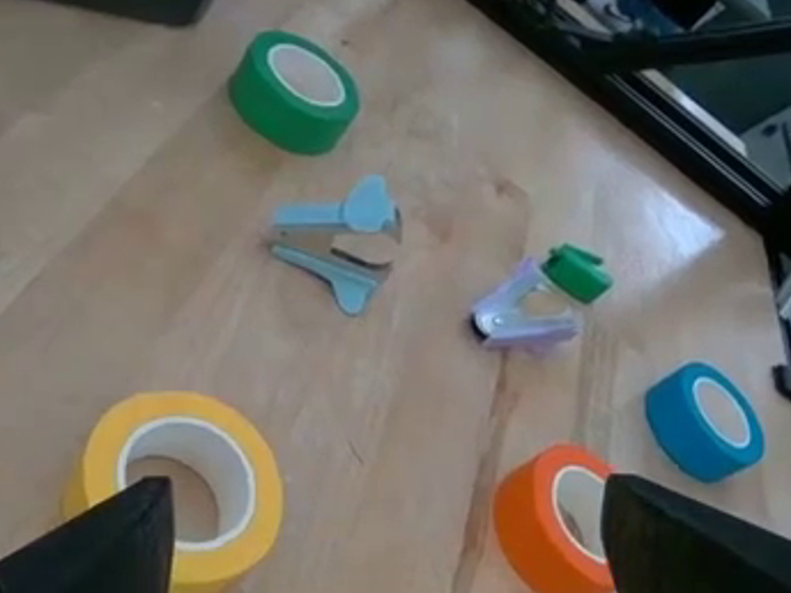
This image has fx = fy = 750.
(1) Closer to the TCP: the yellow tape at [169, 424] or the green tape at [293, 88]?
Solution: The yellow tape
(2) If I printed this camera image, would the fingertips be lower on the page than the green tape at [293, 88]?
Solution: Yes
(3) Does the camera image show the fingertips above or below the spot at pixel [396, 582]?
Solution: Above
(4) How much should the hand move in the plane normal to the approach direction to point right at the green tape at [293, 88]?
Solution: 2.2 cm to the left, then 6.1 cm up
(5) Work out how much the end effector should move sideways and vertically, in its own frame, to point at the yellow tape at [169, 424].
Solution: 5.5 cm to the left, then 3.6 cm down
